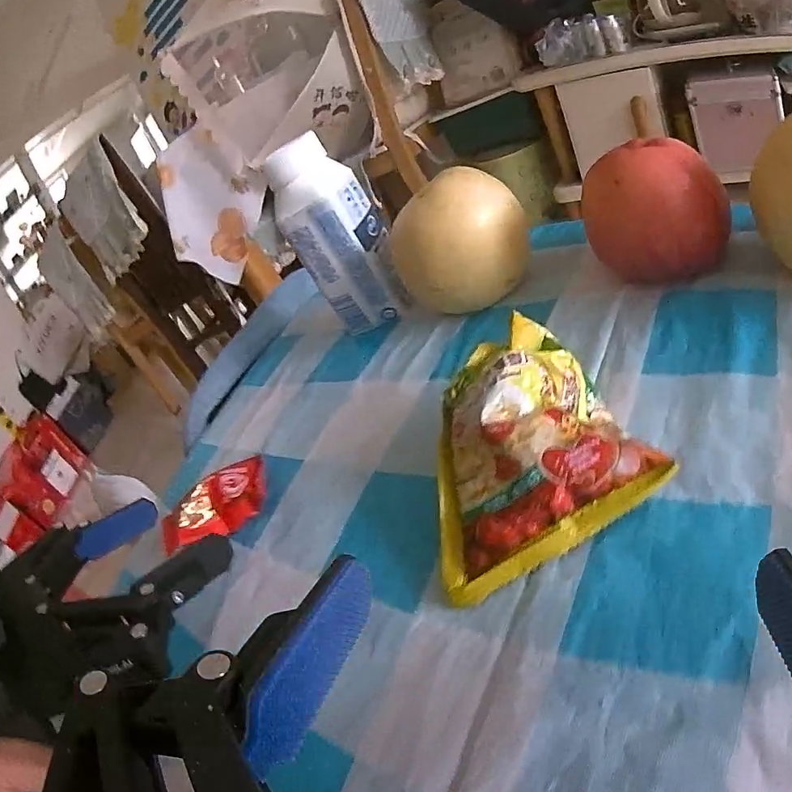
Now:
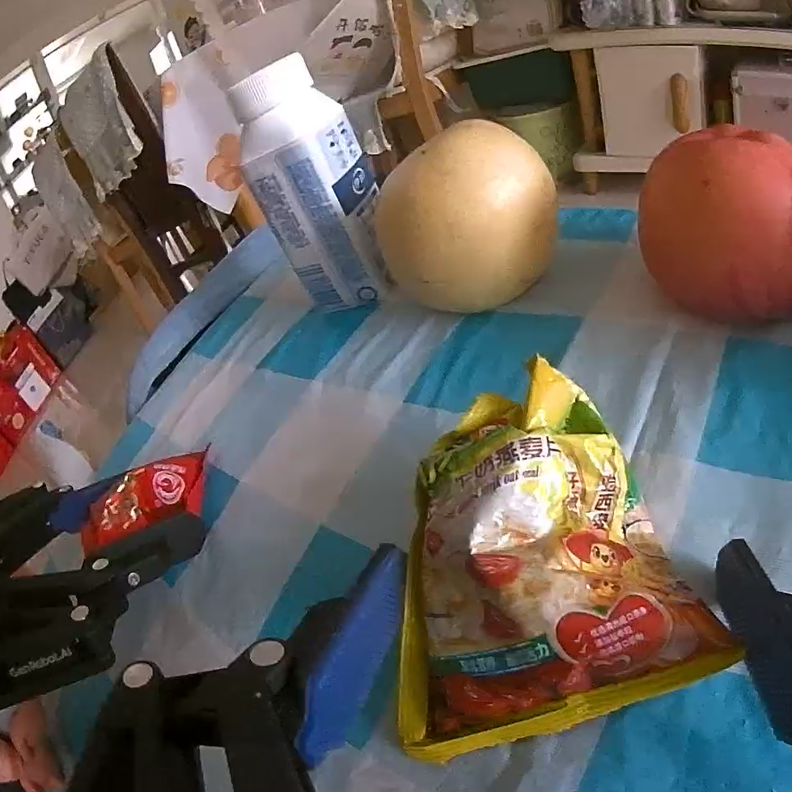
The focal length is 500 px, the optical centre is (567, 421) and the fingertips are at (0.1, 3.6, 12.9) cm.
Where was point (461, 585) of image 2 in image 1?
[479, 451]
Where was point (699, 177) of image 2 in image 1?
[612, 179]
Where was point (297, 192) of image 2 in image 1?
[326, 237]
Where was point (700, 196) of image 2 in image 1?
[616, 192]
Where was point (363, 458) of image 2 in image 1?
[402, 421]
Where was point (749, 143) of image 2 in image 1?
[651, 148]
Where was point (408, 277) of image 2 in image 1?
[422, 289]
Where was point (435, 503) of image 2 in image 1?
[457, 408]
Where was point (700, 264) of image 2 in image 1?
[627, 241]
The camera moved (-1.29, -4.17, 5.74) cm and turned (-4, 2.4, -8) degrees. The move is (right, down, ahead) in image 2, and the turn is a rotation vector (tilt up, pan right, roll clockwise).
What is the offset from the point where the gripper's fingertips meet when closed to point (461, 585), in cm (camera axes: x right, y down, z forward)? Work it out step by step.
Match in image 1: (479, 451)
Lens distortion: small
With the camera's turn undone = (479, 451) rotated by (4, -2.4, 8) degrees = (456, 402)
Disparity in y = 402 - 585 = -183 px
Pixels from centre = 402 - 421 = -19 px
Depth = (focal length * move down - pixels from centre * move ahead) / disparity = (500 * (-4.17) - (-19) * 5.74) / (-183) = (-2085 - (-109.06)) / (-183) = -1975.94 / (-183) = 10.8 cm
Right of the camera ~ -2.4 cm
Down from the camera ~ 3.8 cm
Offset = (right, down, depth) - fingertips = (-2.4, 3.8, 10.8) - (0.1, 3.6, 12.9) = (-2.5, 0.2, -2.1) cm
Between the fingers? maybe
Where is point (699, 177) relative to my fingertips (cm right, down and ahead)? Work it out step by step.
Match in image 1: (612, 179)
Lens distortion: noticeable, but triangulation still works here
With the camera's turn undone = (612, 179) rotated by (4, -2.4, 8) degrees = (629, 143)
Disparity in x = 629 - 699 = -70 px
Pixels from centre = 629 - 567 = 62 px
Depth = (focal length * move right - pixels from centre * move ahead) / disparity = (500 * (-1.29) - 62 * 5.74) / (-70) = (-645 - 355.88) / (-70) = -1000.88 / (-70) = 14.3 cm
Right of the camera ~ 4.2 cm
Down from the camera ~ -7.9 cm
Offset = (right, down, depth) - fingertips = (4.2, -7.9, 14.3) - (0.1, 3.6, 12.9) = (4.1, -11.5, 1.4) cm
Between the fingers? no
